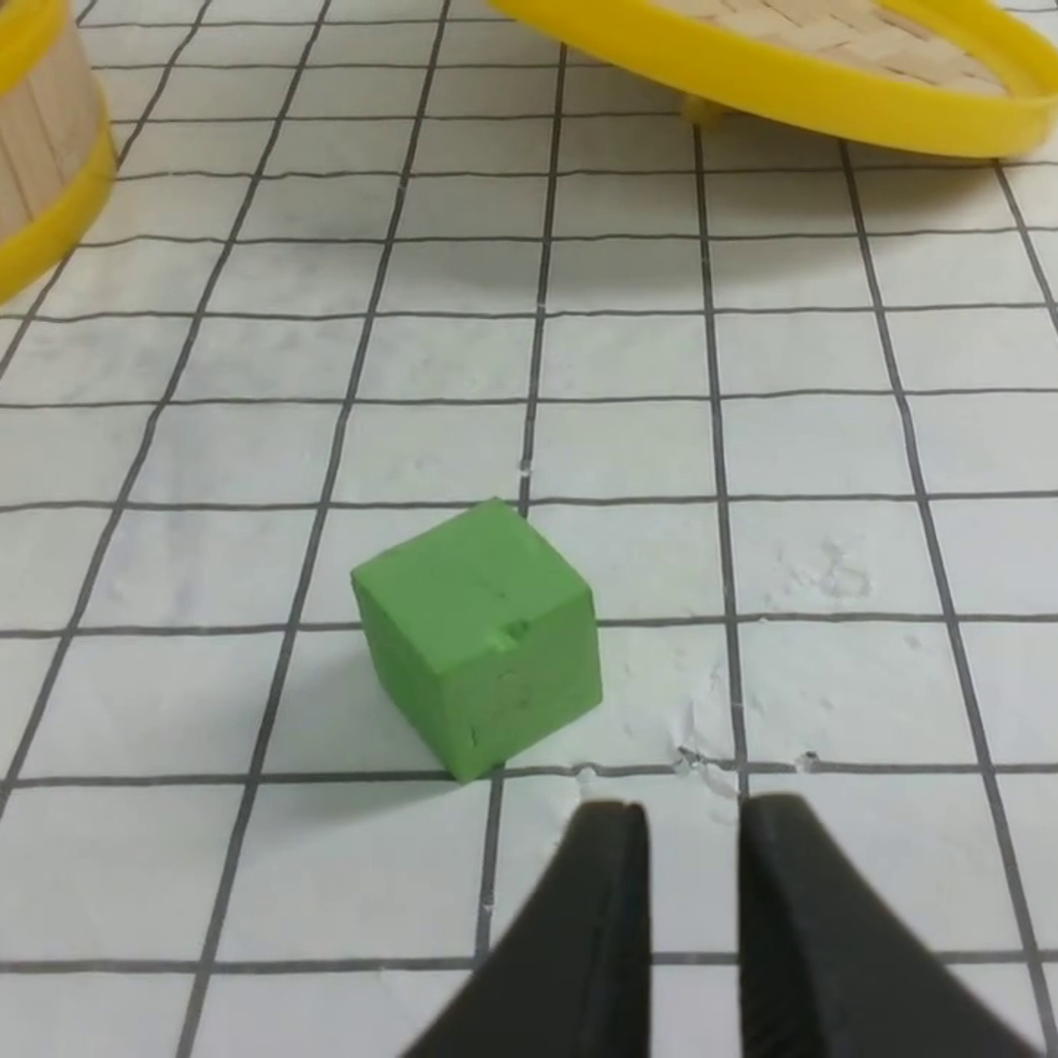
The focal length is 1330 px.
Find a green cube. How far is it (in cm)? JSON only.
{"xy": [472, 597], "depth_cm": 24.8}
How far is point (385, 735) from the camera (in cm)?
27.1
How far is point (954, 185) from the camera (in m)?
0.43
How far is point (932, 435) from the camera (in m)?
0.34
